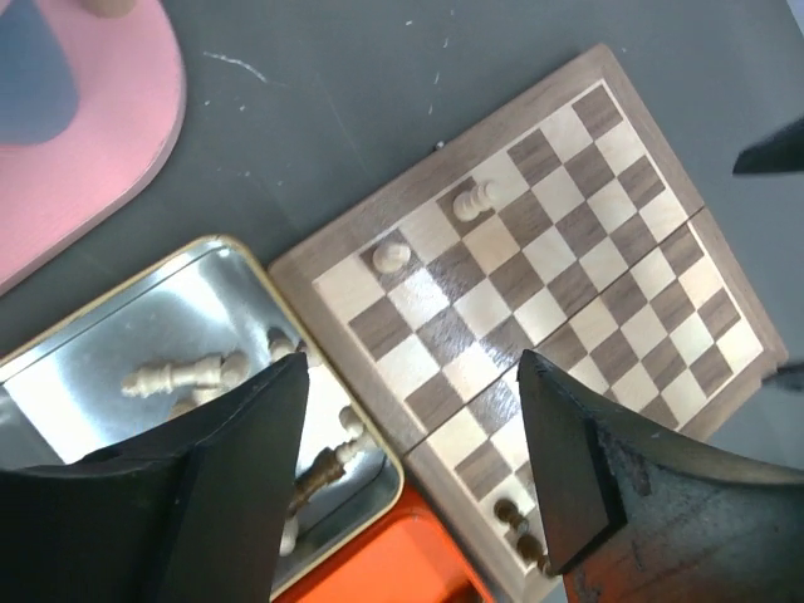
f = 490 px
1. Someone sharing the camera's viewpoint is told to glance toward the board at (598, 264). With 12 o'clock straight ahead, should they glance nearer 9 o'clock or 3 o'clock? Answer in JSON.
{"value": "3 o'clock"}
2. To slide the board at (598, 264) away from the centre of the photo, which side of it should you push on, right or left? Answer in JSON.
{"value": "left"}
